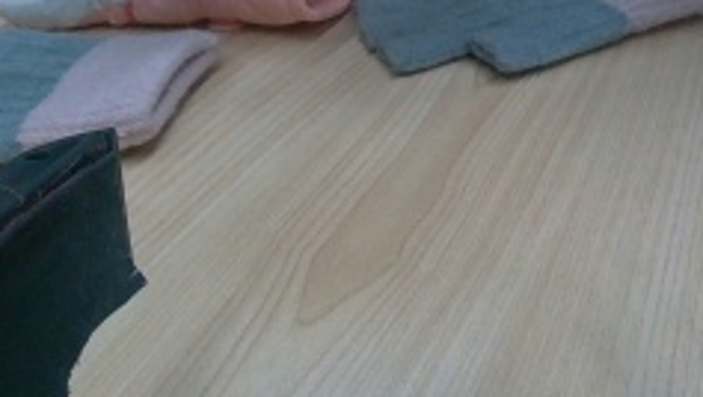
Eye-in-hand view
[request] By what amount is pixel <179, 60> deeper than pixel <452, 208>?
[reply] 0.061 m.
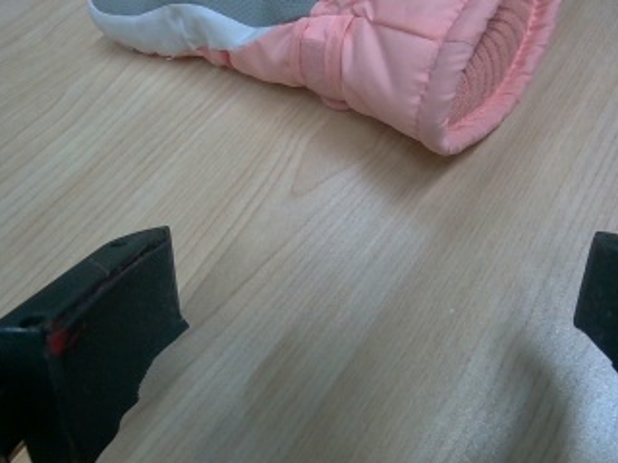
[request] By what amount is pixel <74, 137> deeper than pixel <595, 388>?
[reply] 0.085 m.
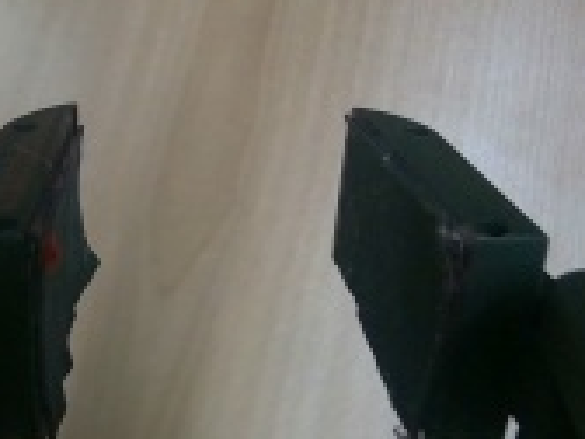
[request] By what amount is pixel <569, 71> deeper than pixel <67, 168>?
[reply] 0.144 m.
